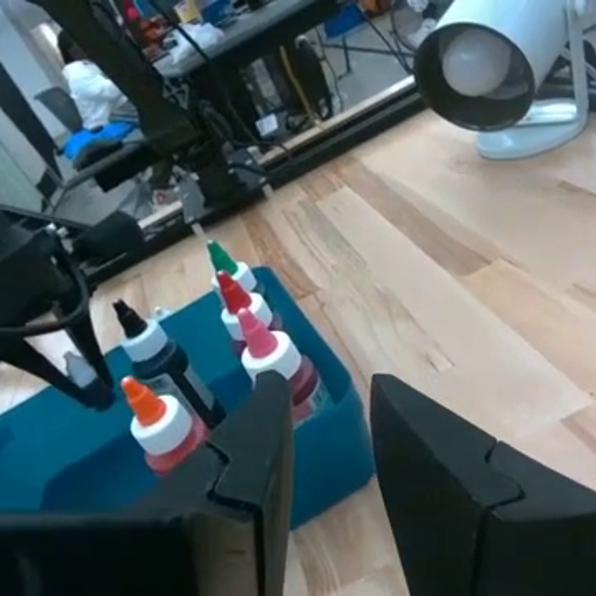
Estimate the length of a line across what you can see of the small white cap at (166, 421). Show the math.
Real size ≈ 2.7 cm
Opposite edges: (140, 445), (184, 407)
Size in the image = √((184 - 140)² + (445 - 407)²) = 58 px
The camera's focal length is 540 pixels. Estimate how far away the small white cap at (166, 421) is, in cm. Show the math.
Distance = focal length · real size / size in the image = 540 · 2.7 / 58 = 25.1 cm
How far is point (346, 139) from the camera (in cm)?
72.7
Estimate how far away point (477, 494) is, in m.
0.061
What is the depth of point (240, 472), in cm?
6.6
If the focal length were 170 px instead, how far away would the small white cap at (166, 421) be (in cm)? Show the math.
Distance = focal length · real size / size in the image = 170 · 2.7 / 58 = 7.9 cm
